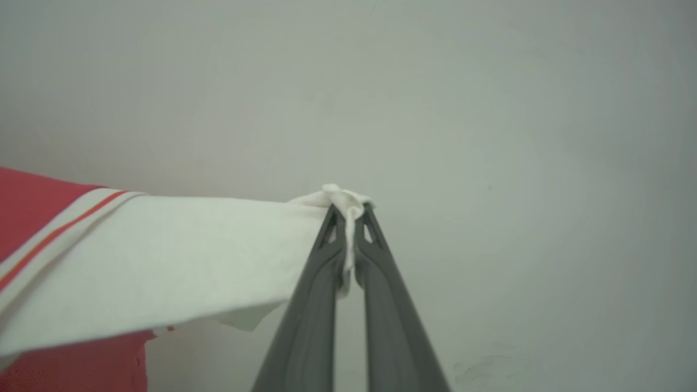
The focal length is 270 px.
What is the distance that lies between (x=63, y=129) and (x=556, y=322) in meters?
0.689

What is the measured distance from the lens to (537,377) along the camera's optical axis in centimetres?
42.4

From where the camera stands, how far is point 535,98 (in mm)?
320

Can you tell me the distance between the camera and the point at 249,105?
289 millimetres

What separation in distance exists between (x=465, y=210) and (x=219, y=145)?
0.976 feet

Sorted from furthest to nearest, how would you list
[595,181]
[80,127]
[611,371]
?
[611,371]
[595,181]
[80,127]

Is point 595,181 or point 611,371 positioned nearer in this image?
point 595,181

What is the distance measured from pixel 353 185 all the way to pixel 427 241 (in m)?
0.120

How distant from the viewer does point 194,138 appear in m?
0.280

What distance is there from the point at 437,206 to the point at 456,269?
0.317 feet

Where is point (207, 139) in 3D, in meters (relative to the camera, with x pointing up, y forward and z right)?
(0.057, 0.282, -0.149)

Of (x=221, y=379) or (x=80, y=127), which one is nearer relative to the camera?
(x=80, y=127)

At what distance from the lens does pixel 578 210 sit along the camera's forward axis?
342mm

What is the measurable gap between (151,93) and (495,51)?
0.393 metres

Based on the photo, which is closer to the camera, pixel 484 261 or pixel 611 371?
pixel 484 261

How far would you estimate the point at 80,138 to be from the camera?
0.271 meters

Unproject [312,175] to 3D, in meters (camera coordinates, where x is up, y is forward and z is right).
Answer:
(0.020, 0.301, -0.039)

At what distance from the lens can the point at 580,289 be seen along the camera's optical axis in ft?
1.246

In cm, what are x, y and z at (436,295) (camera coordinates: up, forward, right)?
(-14.0, 36.0, 12.2)

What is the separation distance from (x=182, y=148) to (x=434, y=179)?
0.930 feet

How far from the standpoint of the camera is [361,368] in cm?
38.6

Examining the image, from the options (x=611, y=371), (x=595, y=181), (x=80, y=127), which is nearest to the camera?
(x=80, y=127)

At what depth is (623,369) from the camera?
1.461ft
